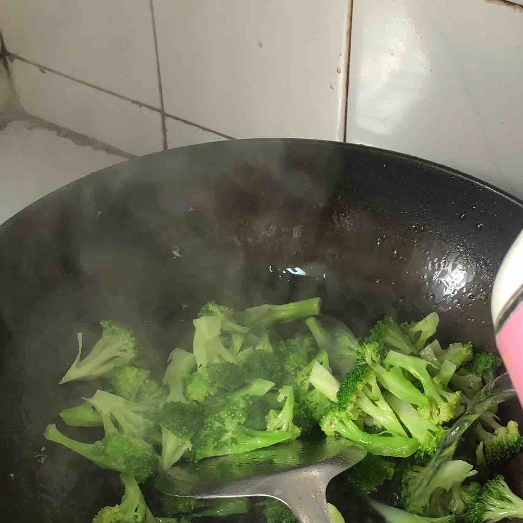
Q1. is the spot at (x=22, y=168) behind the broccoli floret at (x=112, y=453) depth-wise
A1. Yes.

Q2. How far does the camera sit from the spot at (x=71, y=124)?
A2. 76.2 cm.

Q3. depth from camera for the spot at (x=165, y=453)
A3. 56.7 cm.

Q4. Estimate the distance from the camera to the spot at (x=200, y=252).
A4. 63.5 cm.

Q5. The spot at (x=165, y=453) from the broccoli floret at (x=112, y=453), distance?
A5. 2.9 cm.

